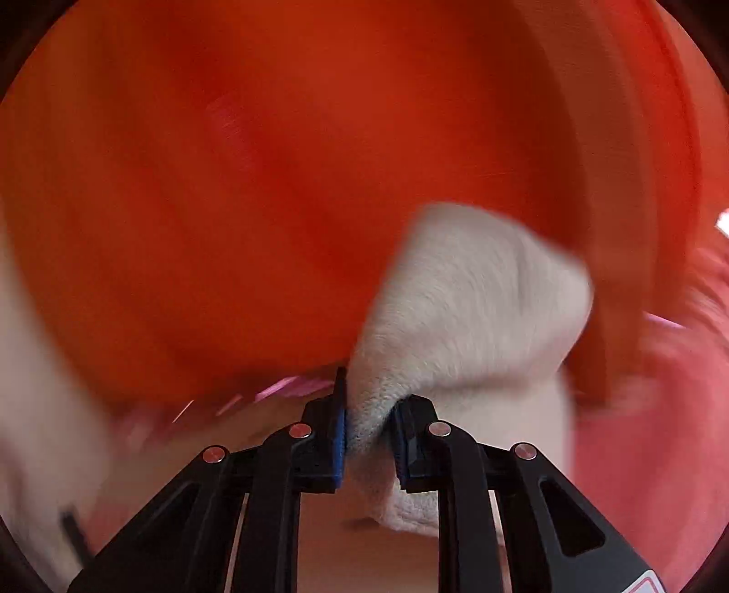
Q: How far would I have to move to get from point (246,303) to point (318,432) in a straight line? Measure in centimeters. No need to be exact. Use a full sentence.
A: In the real scene, point (246,303) and point (318,432) are separated by 27 centimetres, point to point.
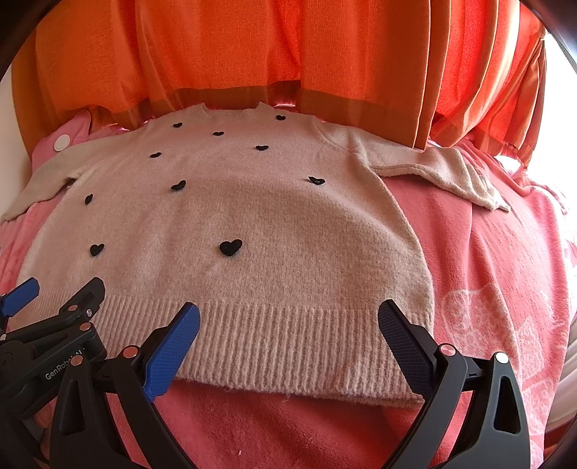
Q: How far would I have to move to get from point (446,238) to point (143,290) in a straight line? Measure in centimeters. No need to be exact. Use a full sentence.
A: In the real scene, point (446,238) and point (143,290) are separated by 30 centimetres, point to point.
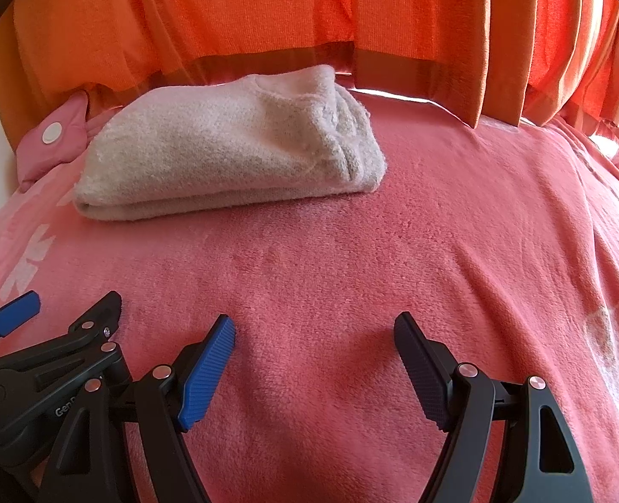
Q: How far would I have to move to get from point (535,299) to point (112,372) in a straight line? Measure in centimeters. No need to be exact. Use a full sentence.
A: In the real scene, point (535,299) and point (112,372) are separated by 23 centimetres, point to point.
